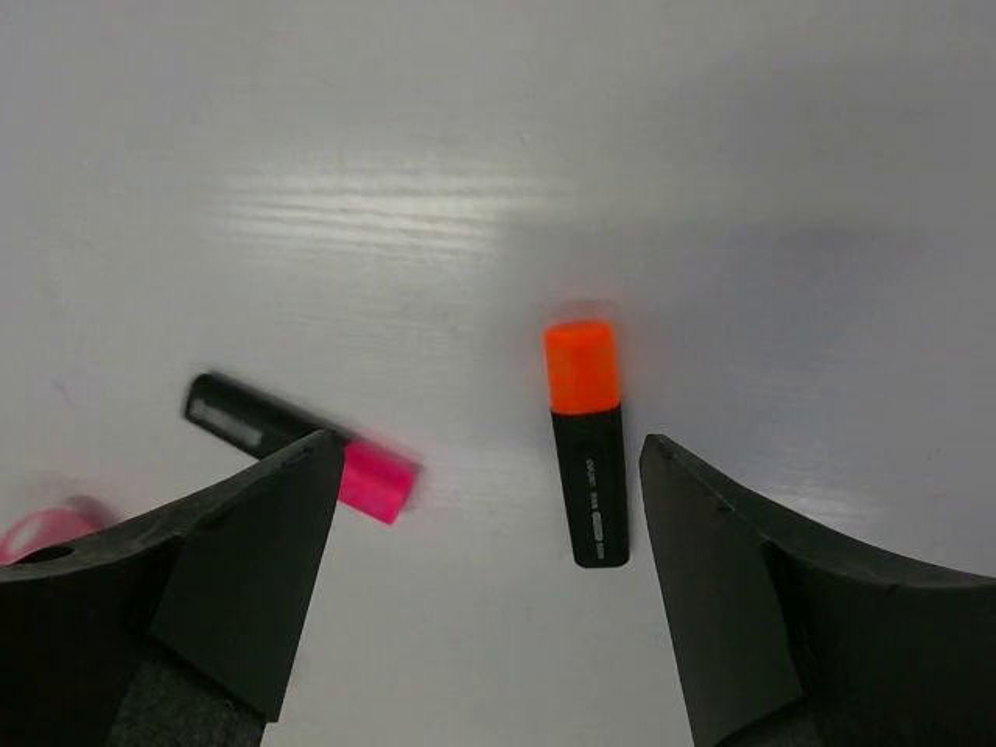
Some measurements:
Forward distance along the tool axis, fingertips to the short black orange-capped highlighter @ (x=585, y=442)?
4.9 centimetres
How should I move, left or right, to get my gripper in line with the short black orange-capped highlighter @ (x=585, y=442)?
right
